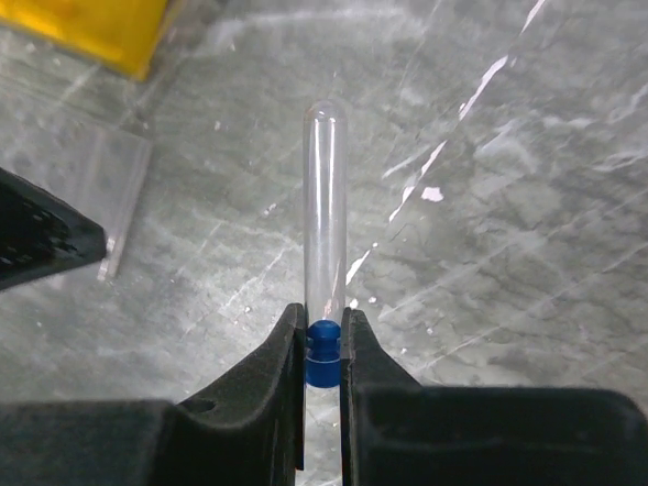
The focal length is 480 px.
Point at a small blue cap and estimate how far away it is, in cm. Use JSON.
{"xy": [322, 354], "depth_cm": 13.3}
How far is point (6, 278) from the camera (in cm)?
14.1
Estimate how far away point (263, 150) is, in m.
0.221
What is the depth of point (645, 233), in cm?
19.2
